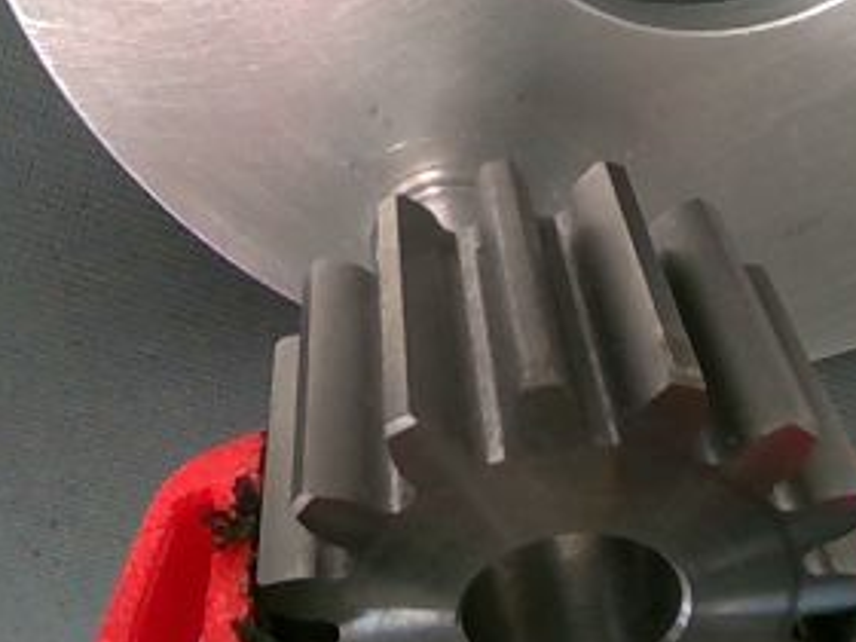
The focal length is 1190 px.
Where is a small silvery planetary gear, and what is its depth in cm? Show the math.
Pixel: (567, 484)
Opposite edges: (274, 613), (799, 351)
Size in the image = sqrt((799 - 274)**2 + (613 - 351)**2) = 587 px
Actual size ~ 3.9 cm
Depth = focal length * actual size / size in the image = 1190 * 3.9 / 587 = 7.9 cm
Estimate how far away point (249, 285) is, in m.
0.133
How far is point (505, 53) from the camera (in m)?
0.115
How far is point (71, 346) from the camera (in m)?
0.136
